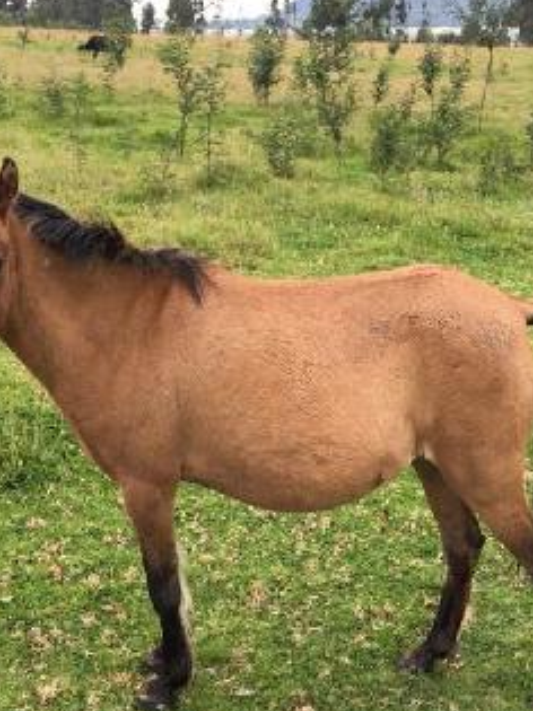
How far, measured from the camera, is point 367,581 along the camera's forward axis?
5742mm

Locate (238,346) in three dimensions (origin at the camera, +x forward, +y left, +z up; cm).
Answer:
(431, 12, 4)

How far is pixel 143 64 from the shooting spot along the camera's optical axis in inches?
1369

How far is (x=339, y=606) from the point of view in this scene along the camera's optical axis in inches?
217

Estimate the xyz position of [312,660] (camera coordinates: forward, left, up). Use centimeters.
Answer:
(504, -24, -157)

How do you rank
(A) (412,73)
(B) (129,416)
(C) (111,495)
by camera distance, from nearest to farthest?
(B) (129,416) → (C) (111,495) → (A) (412,73)

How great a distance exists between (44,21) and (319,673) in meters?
62.8

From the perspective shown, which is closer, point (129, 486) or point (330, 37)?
point (129, 486)

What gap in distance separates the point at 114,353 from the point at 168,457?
0.52 metres

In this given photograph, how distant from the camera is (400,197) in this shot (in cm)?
1520

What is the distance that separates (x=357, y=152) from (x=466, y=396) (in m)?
16.2

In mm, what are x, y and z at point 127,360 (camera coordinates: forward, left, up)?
(4355, 618, -19)

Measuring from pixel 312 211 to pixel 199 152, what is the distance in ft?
18.2

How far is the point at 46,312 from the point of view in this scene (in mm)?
4358

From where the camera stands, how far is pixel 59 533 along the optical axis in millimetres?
6030

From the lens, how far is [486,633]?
17.3ft

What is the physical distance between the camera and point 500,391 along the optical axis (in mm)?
4292

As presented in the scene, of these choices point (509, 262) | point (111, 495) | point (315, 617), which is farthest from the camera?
point (509, 262)

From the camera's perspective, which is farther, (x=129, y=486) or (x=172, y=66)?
(x=172, y=66)

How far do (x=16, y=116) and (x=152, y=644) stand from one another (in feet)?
62.3

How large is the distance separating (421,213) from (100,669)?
393 inches

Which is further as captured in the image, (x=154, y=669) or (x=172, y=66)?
(x=172, y=66)

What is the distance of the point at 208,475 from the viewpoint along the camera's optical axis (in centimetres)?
443
